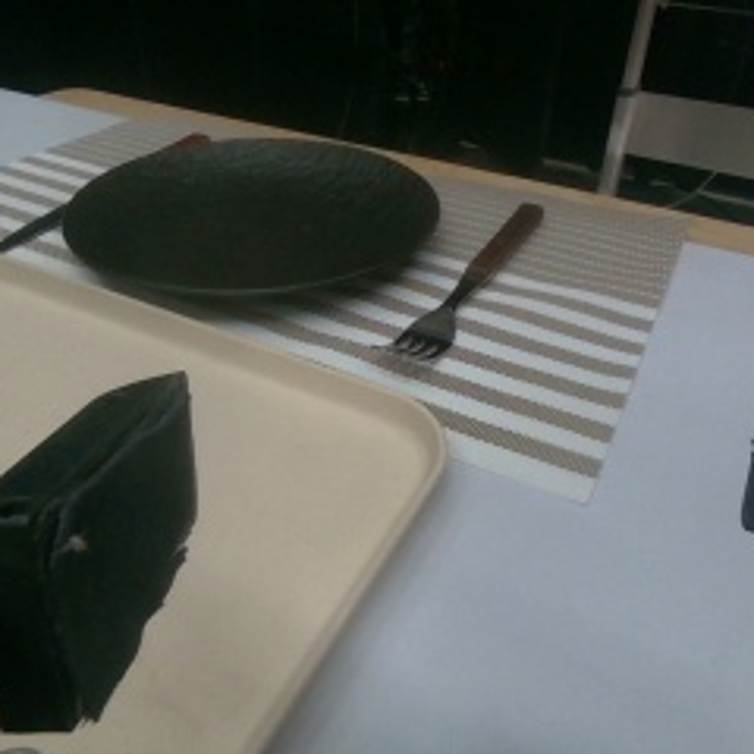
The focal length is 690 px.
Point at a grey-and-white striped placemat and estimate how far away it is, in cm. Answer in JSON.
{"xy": [526, 391], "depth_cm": 29.6}
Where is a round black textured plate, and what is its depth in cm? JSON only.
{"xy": [243, 215], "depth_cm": 41.1}
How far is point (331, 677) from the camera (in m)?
0.19
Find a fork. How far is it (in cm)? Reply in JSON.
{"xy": [422, 340], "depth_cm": 32.3}
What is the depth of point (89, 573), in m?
0.07
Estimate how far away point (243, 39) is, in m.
1.51
